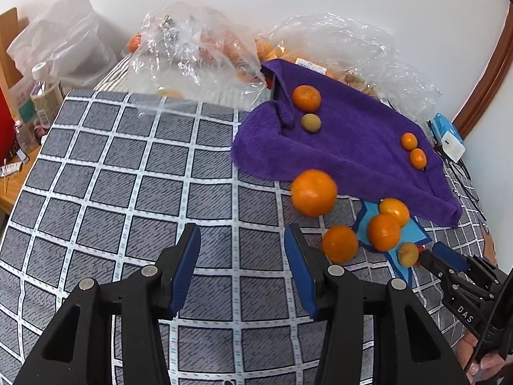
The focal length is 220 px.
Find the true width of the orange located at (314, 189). 0.040 m
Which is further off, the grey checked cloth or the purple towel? The purple towel
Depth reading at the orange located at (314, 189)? 0.175 m
